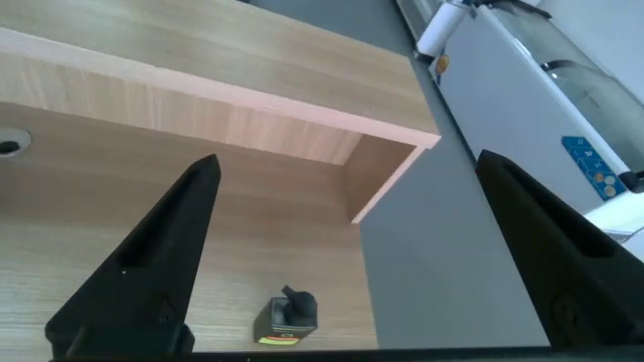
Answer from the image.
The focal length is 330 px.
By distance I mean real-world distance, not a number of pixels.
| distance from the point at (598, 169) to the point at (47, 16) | 1.9 m |
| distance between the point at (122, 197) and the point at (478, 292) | 1.5 m |
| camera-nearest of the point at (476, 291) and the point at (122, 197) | The point at (122, 197) |
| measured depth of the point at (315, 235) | 0.5 m |
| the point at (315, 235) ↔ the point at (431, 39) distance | 2.4 m |
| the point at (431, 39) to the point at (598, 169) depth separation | 1.0 m |
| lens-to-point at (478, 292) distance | 1.5 m |
